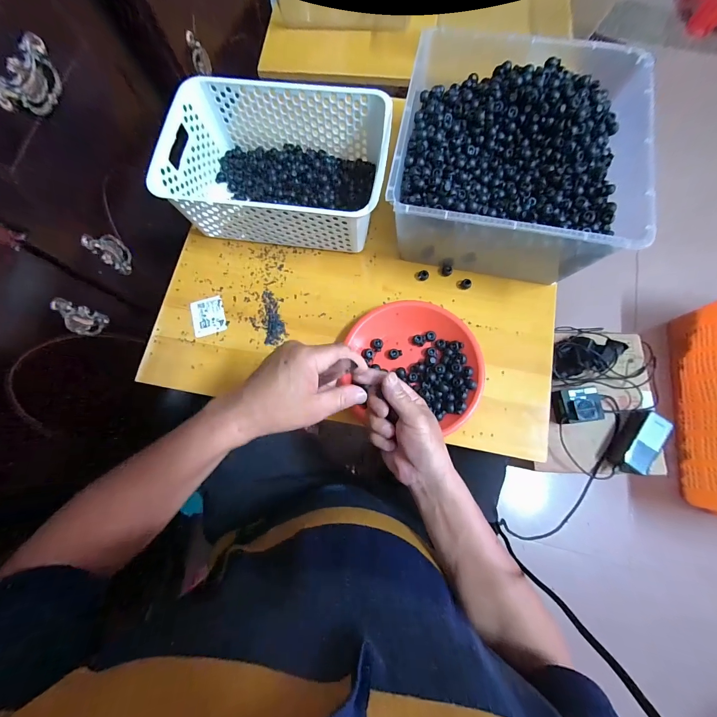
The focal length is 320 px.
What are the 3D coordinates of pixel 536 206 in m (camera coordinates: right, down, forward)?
(0.234, -0.200, 0.418)

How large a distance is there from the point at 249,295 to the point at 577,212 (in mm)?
471

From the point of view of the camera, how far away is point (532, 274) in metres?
0.479

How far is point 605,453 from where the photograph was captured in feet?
2.216

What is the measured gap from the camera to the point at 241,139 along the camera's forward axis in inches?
21.40

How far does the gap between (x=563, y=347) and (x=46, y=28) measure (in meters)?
0.940

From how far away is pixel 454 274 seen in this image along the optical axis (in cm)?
50.2

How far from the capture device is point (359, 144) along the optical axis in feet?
1.706

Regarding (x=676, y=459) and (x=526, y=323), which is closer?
(x=526, y=323)

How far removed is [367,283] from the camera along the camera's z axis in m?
0.500

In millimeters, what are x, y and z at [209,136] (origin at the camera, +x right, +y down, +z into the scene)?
(-243, -362, 518)

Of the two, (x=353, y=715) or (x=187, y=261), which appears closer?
(x=353, y=715)

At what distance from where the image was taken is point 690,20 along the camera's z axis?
1.371m

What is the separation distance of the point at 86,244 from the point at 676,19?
248.1 cm

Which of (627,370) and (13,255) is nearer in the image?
(13,255)

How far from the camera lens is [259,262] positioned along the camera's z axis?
51.4cm

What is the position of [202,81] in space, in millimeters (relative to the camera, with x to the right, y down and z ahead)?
(-229, -408, 469)

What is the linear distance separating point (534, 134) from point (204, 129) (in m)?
0.494

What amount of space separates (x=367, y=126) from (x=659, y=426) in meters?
0.796

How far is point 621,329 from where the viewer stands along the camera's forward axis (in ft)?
3.288

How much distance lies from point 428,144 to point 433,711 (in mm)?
547

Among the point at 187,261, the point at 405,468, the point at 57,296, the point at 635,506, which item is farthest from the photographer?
the point at 635,506

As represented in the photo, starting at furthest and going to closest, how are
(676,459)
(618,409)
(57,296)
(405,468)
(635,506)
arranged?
(635,506) → (676,459) → (618,409) → (57,296) → (405,468)
